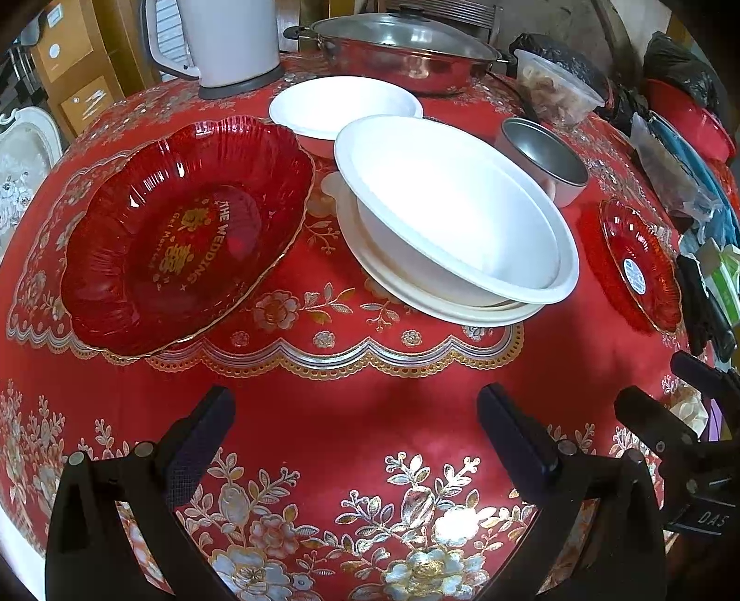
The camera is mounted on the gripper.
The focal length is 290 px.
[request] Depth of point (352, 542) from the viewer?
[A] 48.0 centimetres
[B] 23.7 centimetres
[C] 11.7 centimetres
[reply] C
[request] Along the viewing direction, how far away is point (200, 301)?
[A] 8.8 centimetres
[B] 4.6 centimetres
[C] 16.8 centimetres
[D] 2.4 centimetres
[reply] C
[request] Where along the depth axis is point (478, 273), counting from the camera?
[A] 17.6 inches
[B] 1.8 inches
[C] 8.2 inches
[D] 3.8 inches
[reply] D
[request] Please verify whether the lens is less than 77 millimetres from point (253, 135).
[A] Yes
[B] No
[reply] B
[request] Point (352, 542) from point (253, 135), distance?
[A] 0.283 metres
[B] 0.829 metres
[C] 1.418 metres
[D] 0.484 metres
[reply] A
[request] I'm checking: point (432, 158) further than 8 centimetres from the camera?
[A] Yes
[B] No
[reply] A
